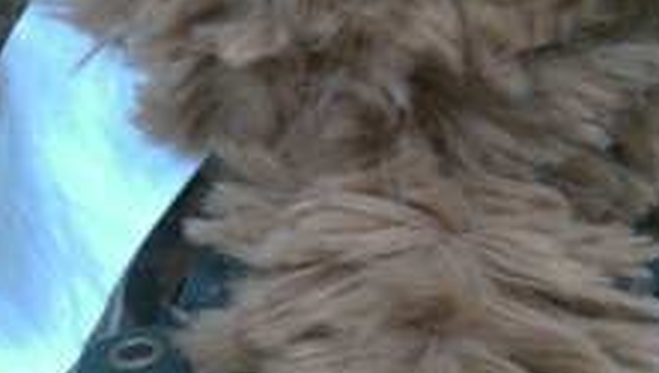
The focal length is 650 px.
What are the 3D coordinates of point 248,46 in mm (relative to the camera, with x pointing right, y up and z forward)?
(-9, 17, 78)

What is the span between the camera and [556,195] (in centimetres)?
7.5

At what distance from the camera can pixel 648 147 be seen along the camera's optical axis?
0.240ft

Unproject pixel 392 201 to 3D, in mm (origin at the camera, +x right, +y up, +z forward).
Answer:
(7, -2, 75)

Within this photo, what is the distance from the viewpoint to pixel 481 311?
0.224 feet

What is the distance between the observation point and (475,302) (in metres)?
0.069

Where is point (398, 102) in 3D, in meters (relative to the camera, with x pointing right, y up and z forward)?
(0.008, 0.010, 0.075)

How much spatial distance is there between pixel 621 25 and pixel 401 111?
26 millimetres

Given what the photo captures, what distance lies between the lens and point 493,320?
0.223ft

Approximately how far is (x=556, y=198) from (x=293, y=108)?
0.033 metres

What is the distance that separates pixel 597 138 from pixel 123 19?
62 mm

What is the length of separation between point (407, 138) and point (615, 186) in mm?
25

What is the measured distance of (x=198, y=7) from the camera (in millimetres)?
80

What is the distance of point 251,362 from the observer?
0.229ft

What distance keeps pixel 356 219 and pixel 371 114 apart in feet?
0.041

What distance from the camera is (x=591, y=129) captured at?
72 mm

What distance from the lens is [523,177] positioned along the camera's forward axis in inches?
2.99
